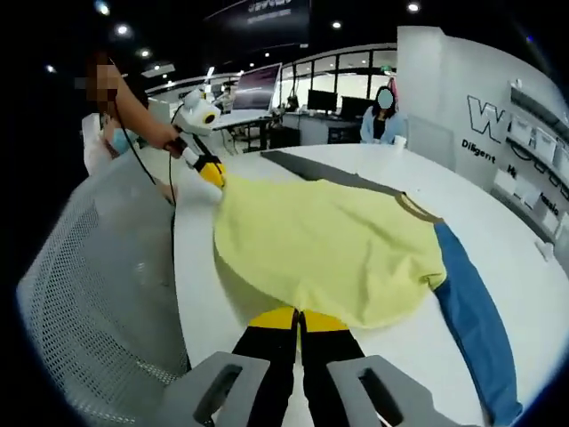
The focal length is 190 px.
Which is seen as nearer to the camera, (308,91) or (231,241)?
(231,241)

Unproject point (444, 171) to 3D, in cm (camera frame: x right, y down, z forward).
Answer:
(75.2, -25.6, 69.8)

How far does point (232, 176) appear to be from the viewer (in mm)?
336

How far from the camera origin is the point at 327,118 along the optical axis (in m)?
2.073

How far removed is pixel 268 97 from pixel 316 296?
75.2 cm

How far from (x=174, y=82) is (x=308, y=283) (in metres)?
7.130

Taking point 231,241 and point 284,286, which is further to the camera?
point 231,241

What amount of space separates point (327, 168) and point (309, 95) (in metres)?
2.598

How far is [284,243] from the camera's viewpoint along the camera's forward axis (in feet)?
0.863

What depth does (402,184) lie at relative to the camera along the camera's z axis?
472mm

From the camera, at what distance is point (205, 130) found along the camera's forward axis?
0.310 meters

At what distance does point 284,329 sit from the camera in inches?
3.20

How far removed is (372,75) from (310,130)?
7.226ft

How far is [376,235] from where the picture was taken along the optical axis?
285mm

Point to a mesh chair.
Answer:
[89,294]

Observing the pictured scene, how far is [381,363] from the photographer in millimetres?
49

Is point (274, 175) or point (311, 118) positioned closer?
point (274, 175)

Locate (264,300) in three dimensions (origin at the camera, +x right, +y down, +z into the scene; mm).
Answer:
(-34, 85, 191)
